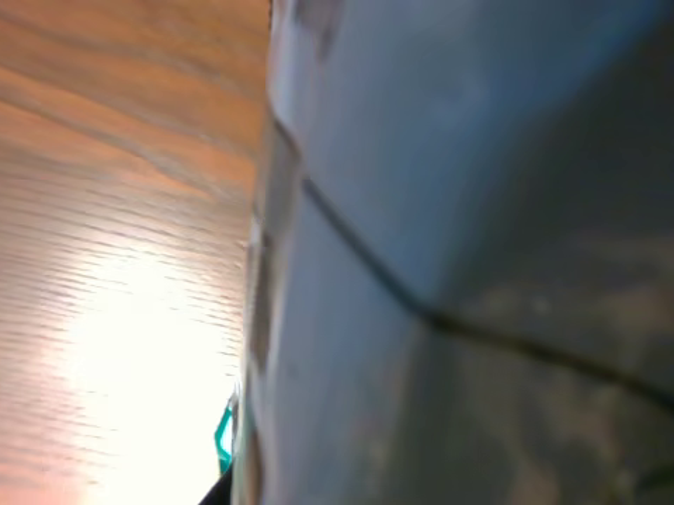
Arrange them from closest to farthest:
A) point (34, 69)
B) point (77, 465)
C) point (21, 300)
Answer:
1. point (34, 69)
2. point (21, 300)
3. point (77, 465)

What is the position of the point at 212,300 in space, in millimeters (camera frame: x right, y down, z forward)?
(-61, 24, 220)

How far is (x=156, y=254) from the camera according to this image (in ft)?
0.693

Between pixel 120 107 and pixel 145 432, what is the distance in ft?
0.546

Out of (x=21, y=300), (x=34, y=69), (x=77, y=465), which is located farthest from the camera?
(x=77, y=465)

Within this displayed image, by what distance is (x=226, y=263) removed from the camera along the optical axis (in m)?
0.216

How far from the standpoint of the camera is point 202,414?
23.7cm

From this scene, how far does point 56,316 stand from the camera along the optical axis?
0.701 feet

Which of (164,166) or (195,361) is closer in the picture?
(164,166)

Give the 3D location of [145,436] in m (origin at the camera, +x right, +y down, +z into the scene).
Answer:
(-0.103, 0.099, 0.237)

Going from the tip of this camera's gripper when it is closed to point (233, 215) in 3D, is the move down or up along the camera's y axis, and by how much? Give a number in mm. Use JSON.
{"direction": "up", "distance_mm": 52}

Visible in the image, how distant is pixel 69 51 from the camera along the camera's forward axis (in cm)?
18.3

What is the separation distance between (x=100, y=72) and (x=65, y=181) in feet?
0.168

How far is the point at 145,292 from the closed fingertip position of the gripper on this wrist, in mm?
149

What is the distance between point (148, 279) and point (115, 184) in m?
0.047

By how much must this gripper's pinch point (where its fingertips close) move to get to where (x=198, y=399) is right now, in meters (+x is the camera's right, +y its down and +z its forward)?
(-0.066, 0.043, 0.140)

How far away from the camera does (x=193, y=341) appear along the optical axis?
225mm

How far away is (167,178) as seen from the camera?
20.2 centimetres

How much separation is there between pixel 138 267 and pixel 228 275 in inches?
1.69

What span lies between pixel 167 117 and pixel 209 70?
27 mm

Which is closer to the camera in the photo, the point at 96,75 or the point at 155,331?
the point at 96,75

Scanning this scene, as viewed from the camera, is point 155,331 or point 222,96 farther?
point 155,331

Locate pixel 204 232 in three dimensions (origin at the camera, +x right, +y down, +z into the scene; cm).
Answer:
(-6.3, -1.0, 21.1)

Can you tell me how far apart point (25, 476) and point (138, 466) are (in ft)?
0.202

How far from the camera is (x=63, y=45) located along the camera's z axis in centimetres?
18.2

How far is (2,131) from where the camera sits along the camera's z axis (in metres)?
0.188
